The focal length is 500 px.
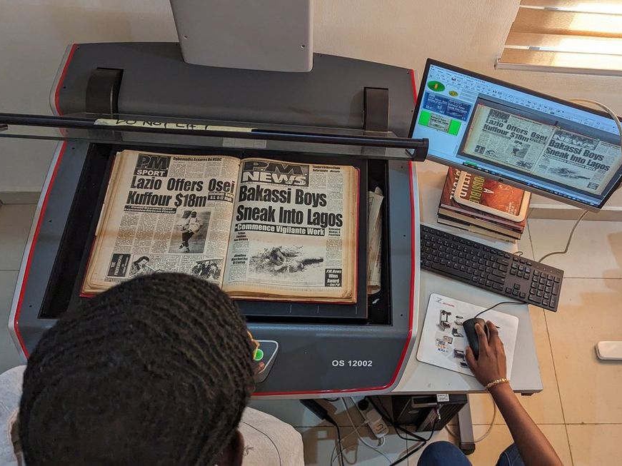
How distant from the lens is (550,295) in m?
1.21

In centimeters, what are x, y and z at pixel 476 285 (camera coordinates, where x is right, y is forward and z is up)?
(40, 120, -13)

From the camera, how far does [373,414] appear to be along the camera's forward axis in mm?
1602

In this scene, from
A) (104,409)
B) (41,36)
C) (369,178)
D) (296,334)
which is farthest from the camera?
(41,36)

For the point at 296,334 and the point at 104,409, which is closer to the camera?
the point at 104,409

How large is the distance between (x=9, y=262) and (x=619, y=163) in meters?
1.91

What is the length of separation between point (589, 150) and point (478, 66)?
0.44m

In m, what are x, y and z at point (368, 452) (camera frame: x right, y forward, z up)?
(0.18, 1.60, -0.70)

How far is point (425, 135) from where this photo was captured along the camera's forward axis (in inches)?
42.7

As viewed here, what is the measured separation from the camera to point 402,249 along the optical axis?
1002 millimetres

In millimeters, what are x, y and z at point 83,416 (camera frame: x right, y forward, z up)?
(-207, 463, -167)

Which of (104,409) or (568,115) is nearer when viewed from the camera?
(104,409)

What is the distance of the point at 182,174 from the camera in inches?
41.0

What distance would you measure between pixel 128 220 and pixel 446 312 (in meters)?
0.72

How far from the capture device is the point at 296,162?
3.50 ft

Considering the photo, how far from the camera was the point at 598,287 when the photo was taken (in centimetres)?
187

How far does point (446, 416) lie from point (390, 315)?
733 mm

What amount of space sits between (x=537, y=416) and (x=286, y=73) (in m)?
1.37

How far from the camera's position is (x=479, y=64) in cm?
132

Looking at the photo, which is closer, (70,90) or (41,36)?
(70,90)

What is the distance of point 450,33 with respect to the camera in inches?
49.1

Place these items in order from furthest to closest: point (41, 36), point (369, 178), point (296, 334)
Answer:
point (41, 36)
point (369, 178)
point (296, 334)

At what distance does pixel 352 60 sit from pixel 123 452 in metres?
0.95
